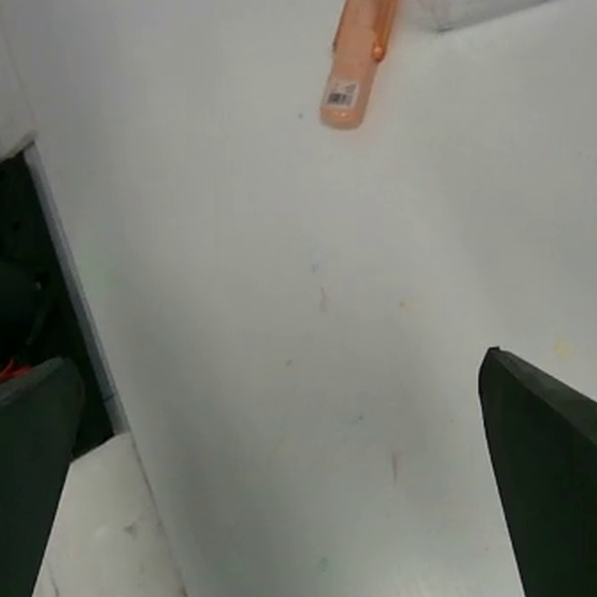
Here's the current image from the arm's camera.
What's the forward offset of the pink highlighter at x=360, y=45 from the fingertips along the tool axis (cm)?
Around 22.7 cm to go.
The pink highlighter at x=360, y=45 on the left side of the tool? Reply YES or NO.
NO
